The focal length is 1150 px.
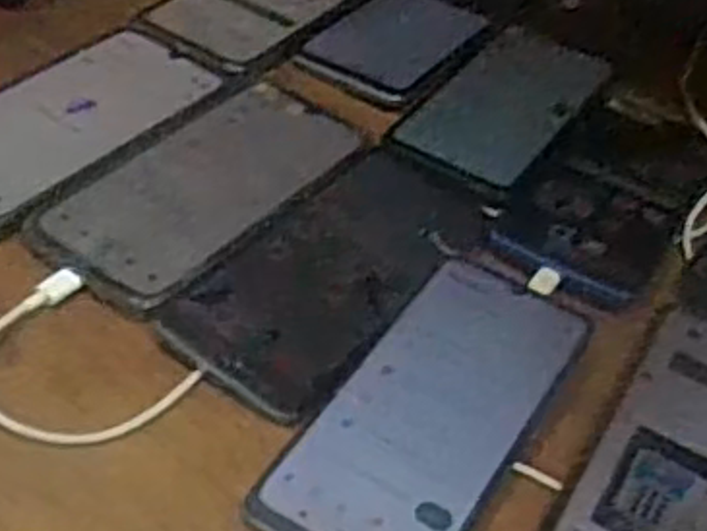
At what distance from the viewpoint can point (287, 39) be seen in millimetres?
657

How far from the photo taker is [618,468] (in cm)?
44.6

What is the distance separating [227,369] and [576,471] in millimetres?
143

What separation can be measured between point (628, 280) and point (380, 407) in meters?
0.152

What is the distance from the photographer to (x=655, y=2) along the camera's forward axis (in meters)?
0.723

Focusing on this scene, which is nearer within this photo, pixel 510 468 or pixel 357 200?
pixel 510 468

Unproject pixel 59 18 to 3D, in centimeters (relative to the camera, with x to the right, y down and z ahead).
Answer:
(-16.4, -13.7, 64.1)

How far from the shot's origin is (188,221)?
1.707 feet

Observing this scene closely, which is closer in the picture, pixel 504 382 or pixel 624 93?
pixel 504 382

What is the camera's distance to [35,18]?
638 mm

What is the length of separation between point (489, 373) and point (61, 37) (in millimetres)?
315

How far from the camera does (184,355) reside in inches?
18.47

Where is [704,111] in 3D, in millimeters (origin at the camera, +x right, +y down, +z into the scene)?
(202, -89, 673)

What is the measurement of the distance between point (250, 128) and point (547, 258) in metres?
0.161

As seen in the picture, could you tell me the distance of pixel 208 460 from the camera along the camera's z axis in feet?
1.425

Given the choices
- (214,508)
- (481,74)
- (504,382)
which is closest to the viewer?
(214,508)

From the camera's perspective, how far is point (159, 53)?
0.625 m

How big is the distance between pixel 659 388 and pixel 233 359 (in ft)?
0.580

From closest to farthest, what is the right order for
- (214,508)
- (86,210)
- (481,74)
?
(214,508)
(86,210)
(481,74)

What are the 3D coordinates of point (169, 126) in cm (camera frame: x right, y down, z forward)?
(-9.1, -6.8, 57.0)

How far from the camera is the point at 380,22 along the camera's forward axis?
697mm

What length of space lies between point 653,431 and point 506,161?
0.603 feet

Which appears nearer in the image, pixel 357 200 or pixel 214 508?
pixel 214 508
